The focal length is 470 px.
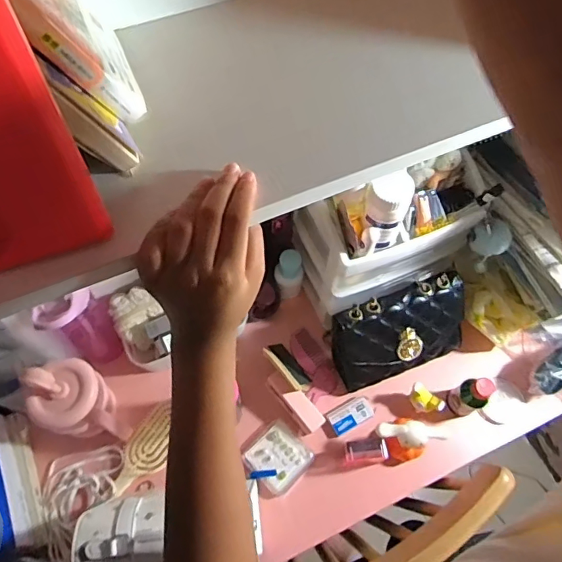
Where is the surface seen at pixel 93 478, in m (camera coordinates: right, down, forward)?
(-0.269, 0.284, 0.682)

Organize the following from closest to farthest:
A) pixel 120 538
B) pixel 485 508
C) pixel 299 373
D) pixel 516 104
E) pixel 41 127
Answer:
pixel 41 127 < pixel 516 104 < pixel 120 538 < pixel 485 508 < pixel 299 373

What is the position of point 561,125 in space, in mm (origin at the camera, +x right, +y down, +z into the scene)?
(147, -82, 249)

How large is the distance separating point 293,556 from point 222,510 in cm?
50.1

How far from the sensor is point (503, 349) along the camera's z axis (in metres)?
0.80

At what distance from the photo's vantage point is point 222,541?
13.20 inches

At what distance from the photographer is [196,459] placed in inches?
13.68

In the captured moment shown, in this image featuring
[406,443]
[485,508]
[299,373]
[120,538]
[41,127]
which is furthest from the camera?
[299,373]

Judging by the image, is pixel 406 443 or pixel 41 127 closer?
pixel 41 127

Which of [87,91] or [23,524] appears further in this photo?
[23,524]

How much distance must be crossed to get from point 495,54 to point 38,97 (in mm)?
245

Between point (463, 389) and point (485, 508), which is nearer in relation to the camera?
point (485, 508)

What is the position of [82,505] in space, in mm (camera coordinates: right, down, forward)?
(-285, 322, 681)

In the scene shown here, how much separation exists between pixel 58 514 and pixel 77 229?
559mm

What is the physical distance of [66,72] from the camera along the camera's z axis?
298 millimetres

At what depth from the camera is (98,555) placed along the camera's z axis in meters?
0.50

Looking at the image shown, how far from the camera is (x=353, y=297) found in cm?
70.9

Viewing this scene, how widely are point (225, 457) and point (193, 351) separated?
0.08 meters

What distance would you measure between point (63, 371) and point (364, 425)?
1.458 feet

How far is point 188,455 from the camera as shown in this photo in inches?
13.76

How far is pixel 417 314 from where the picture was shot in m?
0.71

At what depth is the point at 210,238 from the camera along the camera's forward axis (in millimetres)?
308

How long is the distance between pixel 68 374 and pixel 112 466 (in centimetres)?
16.8
